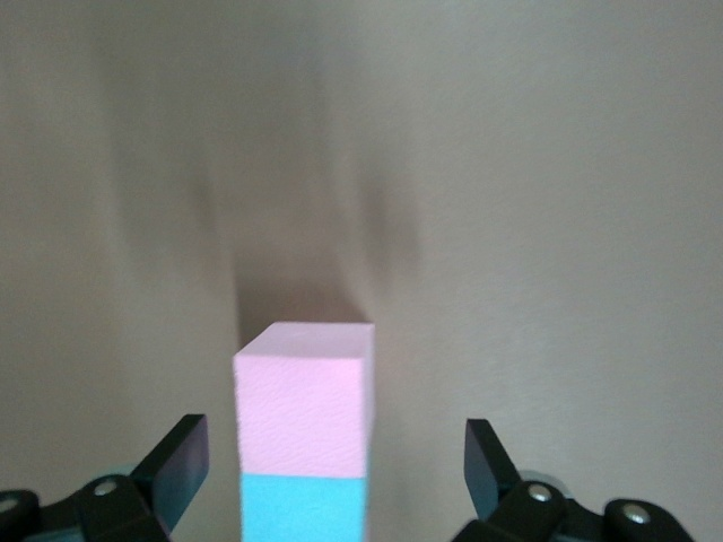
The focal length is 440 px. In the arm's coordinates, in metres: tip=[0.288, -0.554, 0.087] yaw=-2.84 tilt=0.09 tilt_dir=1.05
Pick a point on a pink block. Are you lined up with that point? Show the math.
Pink block: pixel (305, 377)
Spot straight below the gripper: (347, 400)
Error right in the image ≈ -0.020 m
Error up in the image ≈ 0.011 m
Image right, in the arm's axes = (cos(yaw), sin(yaw)) = (cos(-2.84), sin(-2.84)) = (-0.955, -0.297)
Image up, in the arm's axes = (-sin(yaw), cos(yaw)) = (0.297, -0.955)
Move = error right × image right + error up × image up = -0.020 × (-0.955, -0.297) + 0.011 × (0.297, -0.955) = (0.022, -0.005) m
New position = tip + move = (0.288, -0.554) + (0.022, -0.005) = (0.310, -0.559) m
Distance to move = √(0.022² + (-0.005)²) = 0.023 m
Lined up (within 0.02 m)? 0.023 ≥ 0.02, so no
